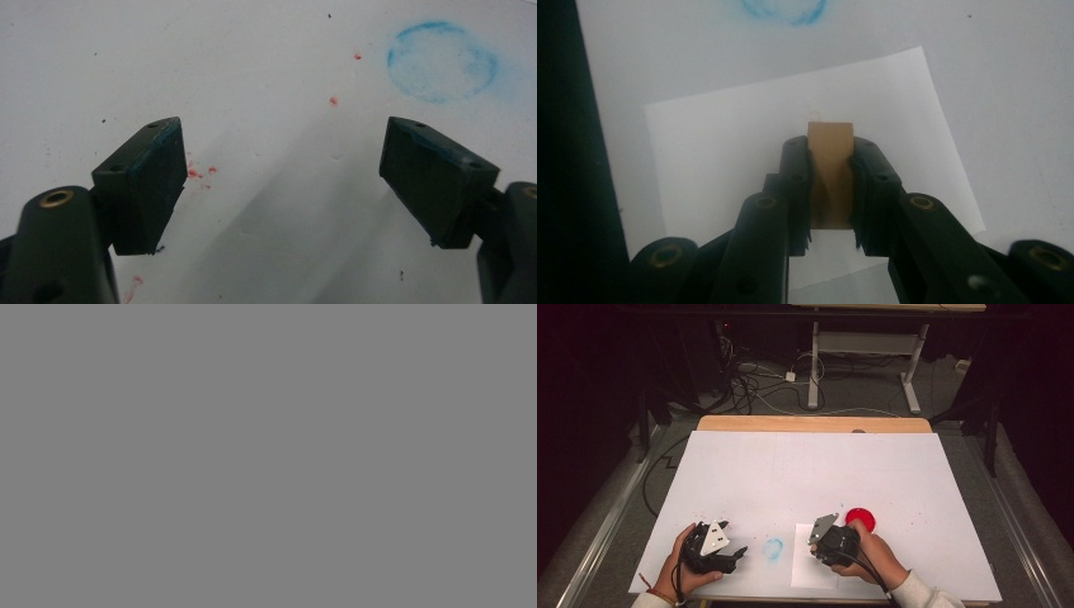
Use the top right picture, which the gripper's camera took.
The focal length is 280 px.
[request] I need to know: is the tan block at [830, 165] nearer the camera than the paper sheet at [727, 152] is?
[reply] Yep
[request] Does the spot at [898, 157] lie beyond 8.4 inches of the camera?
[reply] Nope
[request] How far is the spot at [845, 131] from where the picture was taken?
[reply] About 0.103 meters
